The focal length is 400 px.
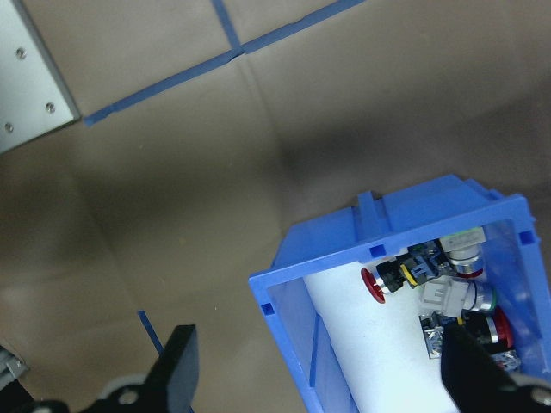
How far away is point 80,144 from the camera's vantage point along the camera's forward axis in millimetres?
447

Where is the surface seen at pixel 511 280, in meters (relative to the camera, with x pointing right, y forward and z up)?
(0.182, 0.311, -0.058)

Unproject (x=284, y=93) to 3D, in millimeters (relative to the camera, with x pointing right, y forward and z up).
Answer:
(5, 398, 114)

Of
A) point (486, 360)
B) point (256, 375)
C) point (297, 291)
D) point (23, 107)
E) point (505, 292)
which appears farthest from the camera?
point (256, 375)

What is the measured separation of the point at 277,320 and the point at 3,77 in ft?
1.299

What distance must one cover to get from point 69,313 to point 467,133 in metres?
0.519

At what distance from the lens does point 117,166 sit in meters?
0.448

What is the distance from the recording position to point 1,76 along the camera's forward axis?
1.415 ft

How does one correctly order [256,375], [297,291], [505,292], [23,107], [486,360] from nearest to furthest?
1. [486,360]
2. [505,292]
3. [297,291]
4. [23,107]
5. [256,375]

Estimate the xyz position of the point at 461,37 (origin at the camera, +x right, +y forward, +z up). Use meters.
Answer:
(0.166, 0.361, 0.154)

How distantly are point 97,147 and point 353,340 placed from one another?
361 millimetres

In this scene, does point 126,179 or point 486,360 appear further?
point 126,179

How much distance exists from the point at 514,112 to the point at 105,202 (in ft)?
1.444

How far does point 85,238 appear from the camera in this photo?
1.580 ft

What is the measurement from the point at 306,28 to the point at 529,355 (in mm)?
347

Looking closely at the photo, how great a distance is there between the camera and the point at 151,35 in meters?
0.401

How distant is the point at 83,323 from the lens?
520 millimetres

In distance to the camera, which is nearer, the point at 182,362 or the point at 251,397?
the point at 182,362

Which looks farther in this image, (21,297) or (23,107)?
(21,297)

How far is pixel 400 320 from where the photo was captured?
442 mm

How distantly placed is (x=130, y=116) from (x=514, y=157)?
39.3 cm

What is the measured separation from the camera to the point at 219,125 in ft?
1.370

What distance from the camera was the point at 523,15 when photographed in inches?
13.73
